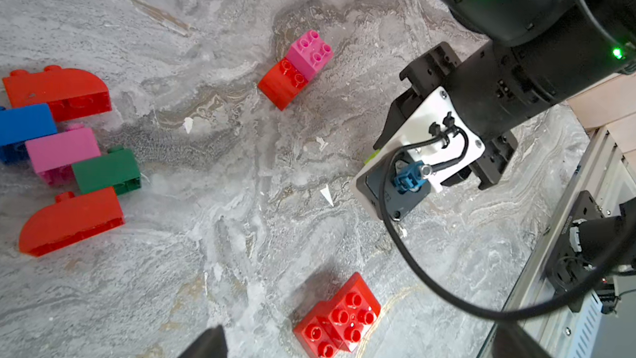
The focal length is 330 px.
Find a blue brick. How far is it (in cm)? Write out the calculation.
Location: (8, 126)
Edge pixels: (11, 109), (27, 157)
Size in pixels = √((27 - 11)² + (157 - 109)²) = 51 px
True size ≈ 2.8 cm
Depth = focal length × true size / size in pixels = 330 × 2.8 / 51 = 18.1 cm
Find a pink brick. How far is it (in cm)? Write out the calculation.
Location: (308, 54)
Edge pixels: (296, 68), (323, 41)
Size in pixels = √((323 - 296)² + (68 - 41)²) = 38 px
True size ≈ 3.6 cm
Depth = focal length × true size / size in pixels = 330 × 3.6 / 38 = 31.3 cm
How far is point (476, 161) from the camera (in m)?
0.232
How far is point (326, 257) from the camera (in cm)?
29.3
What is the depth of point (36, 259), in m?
0.200
